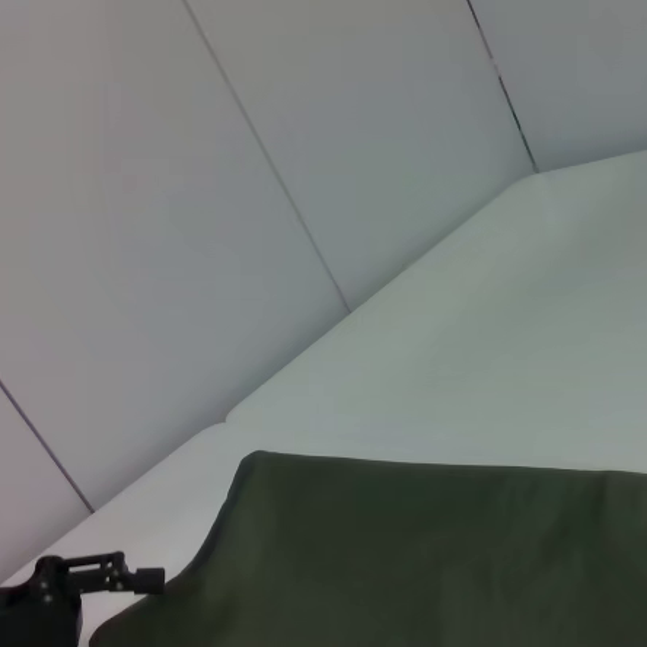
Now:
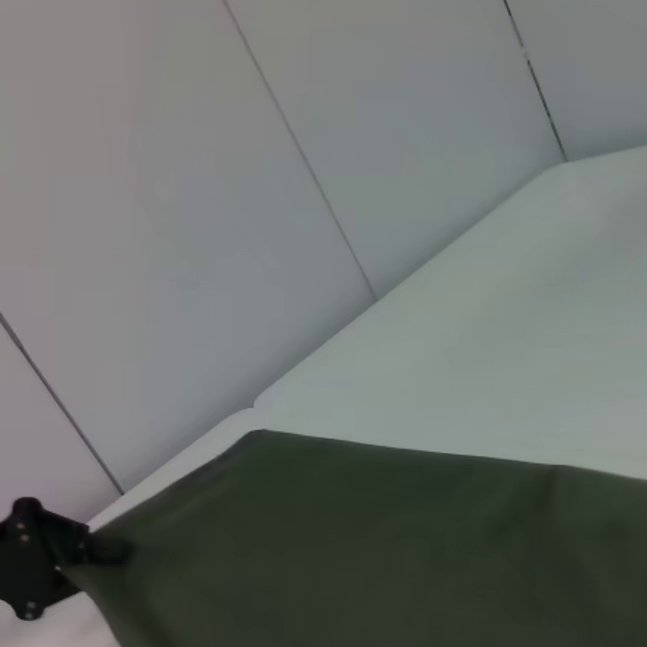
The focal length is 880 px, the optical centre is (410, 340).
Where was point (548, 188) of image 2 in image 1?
[520, 198]
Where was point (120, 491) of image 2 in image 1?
[89, 509]
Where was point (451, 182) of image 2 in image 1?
[422, 193]
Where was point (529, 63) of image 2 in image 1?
[499, 74]
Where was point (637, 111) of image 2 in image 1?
[606, 121]
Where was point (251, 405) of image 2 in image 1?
[224, 419]
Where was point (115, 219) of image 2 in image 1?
[83, 233]
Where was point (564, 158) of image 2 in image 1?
[535, 169]
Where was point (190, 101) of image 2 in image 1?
[158, 113]
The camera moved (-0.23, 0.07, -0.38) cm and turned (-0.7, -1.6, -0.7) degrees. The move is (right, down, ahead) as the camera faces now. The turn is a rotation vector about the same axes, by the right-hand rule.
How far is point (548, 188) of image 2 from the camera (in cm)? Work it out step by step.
In image 1: (520, 198)
Lens distortion: small
With the camera's turn undone = (520, 198) rotated by (0.7, 1.6, 0.7) degrees = (547, 188)
Parallax in x = 547 - 548 = -1 px, too small to triangulate
Depth ≈ 119.8 cm
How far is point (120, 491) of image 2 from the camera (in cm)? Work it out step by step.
In image 1: (89, 509)
Lens distortion: small
With the camera's turn undone = (89, 509) rotated by (0.7, 1.6, 0.7) degrees = (115, 493)
Parallax in x = 115 - 120 = -5 px, too small to triangulate
Depth ≈ 95.3 cm
